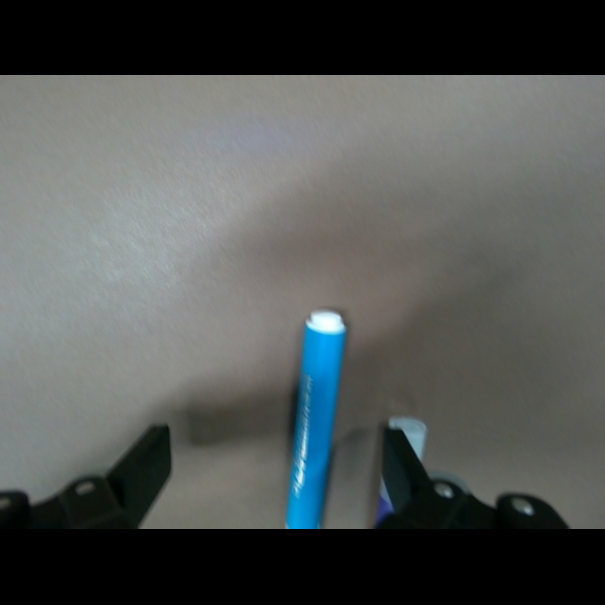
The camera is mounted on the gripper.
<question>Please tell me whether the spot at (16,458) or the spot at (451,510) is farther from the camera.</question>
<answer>The spot at (16,458).</answer>
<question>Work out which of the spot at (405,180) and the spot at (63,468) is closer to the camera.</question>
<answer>The spot at (405,180) is nearer.</answer>
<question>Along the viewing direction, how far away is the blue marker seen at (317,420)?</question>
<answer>Depth: 151 millimetres.</answer>
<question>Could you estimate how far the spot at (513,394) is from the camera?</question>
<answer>Its depth is about 160 millimetres.</answer>
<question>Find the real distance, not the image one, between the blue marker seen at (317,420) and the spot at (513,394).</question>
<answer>About 88 millimetres apart.</answer>
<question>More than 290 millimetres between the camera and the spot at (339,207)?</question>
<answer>No</answer>
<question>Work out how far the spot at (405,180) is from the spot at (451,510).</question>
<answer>Approximately 114 millimetres.</answer>
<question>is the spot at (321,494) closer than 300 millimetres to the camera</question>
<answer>Yes</answer>
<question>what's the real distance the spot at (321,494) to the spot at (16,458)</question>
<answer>The distance is about 139 millimetres.</answer>
